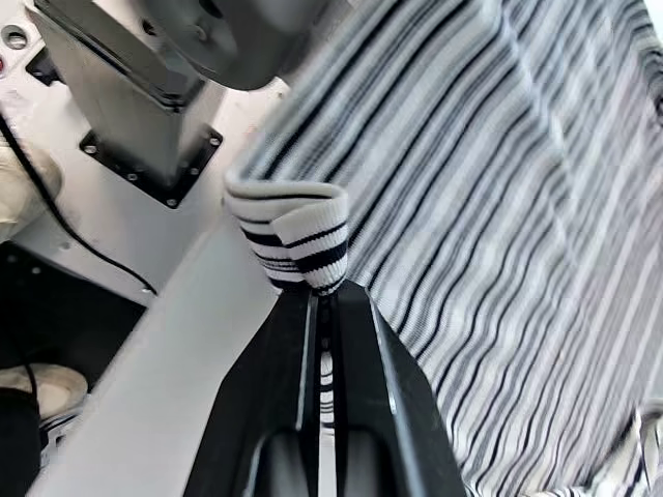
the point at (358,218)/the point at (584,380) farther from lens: The point at (584,380).
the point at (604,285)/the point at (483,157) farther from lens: The point at (604,285).
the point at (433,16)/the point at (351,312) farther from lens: The point at (433,16).
